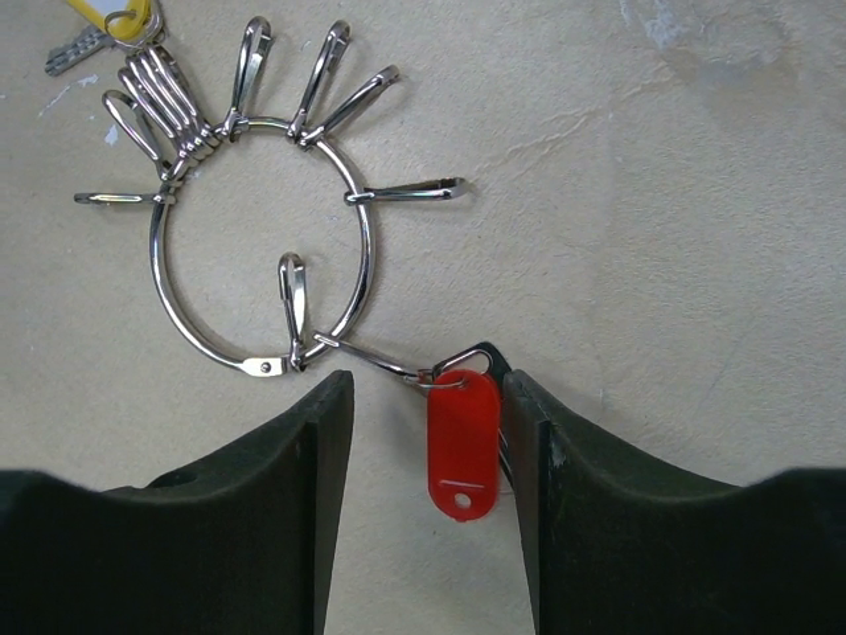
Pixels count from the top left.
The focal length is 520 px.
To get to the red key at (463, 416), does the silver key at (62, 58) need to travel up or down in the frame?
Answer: Down.
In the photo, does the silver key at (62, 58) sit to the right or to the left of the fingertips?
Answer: Left.
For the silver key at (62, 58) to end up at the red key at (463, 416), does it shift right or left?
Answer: Right.
